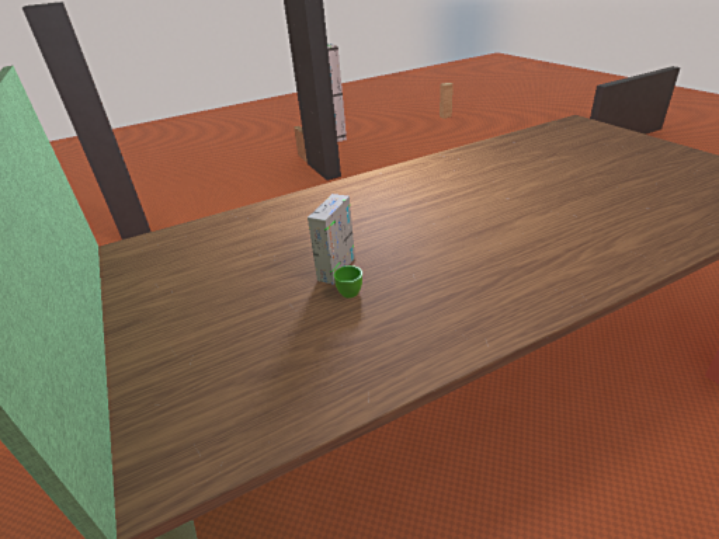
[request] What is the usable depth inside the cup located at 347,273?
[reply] 5.0 centimetres
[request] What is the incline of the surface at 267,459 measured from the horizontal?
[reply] 0 degrees
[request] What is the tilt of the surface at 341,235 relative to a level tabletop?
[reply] 90 degrees
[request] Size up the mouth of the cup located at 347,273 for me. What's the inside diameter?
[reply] 6.2 centimetres
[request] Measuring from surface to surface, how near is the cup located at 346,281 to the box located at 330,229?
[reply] 2.1 centimetres
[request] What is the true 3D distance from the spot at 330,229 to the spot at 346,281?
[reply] 13.5 centimetres
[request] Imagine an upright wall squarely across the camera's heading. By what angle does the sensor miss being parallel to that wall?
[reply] 35 degrees
